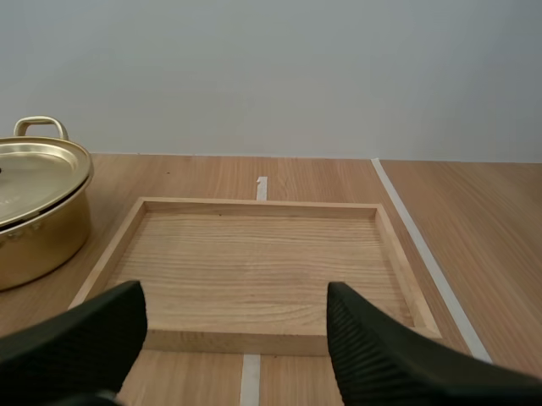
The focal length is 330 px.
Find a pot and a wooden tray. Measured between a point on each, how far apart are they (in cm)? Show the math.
Pot: pixel (46, 172), depth: about 29.6 cm
Wooden tray: pixel (234, 274), depth: about 28.1 cm
Offset in the image plane: about 19.5 cm
Depth offset = 29.6 - 28.1 = 1.5 cm
Total distance = sqrt(offset in the image plane^2 + depth offset^2) = sqrt(19.5^2 + 1.5^2) = 19.6 cm
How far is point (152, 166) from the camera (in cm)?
45.5
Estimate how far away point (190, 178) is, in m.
0.430
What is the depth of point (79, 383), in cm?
7.8
